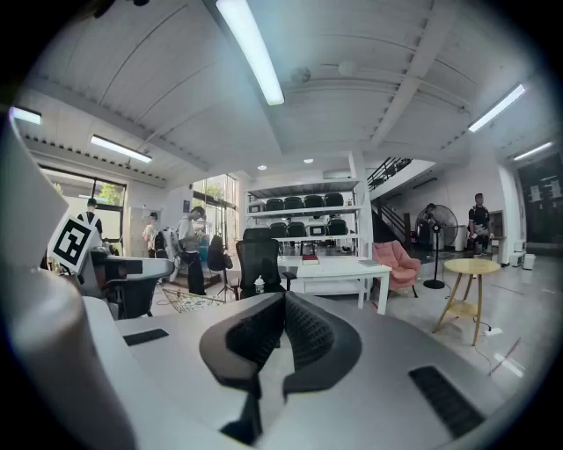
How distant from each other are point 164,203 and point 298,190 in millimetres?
4428

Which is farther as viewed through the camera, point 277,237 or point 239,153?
point 239,153

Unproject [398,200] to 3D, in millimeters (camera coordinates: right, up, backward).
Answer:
(5295, 1222, -5040)

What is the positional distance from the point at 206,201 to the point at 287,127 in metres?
4.961

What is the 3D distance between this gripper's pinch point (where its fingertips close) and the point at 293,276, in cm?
135.1

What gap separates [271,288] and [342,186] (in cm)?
204.0

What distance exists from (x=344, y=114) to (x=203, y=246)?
16.766 feet

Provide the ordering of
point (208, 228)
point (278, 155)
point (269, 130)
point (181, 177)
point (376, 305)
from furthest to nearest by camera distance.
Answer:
1. point (208, 228)
2. point (181, 177)
3. point (278, 155)
4. point (269, 130)
5. point (376, 305)

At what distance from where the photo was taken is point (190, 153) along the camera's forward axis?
96.94 inches

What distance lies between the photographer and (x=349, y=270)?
1104mm

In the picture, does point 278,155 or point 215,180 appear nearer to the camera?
point 278,155

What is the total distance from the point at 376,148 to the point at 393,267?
242.4 cm

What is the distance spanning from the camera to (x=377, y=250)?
2159 mm

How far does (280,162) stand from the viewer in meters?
2.793

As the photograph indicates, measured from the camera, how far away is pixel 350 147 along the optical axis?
2392mm

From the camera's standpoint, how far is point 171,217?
378.7 centimetres

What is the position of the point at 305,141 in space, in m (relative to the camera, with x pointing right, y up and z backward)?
(0.453, 1.803, -2.520)

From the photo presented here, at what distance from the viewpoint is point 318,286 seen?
2.133m

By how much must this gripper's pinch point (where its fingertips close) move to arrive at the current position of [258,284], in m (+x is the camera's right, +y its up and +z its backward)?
(-0.289, -0.598, -1.320)

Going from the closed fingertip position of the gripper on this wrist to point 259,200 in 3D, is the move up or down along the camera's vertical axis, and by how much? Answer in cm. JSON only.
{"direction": "up", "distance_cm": 52.7}

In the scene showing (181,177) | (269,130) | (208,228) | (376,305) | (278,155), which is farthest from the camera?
(208,228)

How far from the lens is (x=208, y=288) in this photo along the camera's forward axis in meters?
2.626

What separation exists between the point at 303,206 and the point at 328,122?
1620 millimetres

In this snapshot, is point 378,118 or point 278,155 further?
point 278,155

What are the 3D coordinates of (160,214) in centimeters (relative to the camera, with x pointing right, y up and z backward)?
(-396.6, 41.8, -335.8)

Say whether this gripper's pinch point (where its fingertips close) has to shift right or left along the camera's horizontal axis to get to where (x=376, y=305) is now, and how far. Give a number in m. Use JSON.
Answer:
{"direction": "right", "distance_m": 1.415}

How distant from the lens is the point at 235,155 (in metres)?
2.796
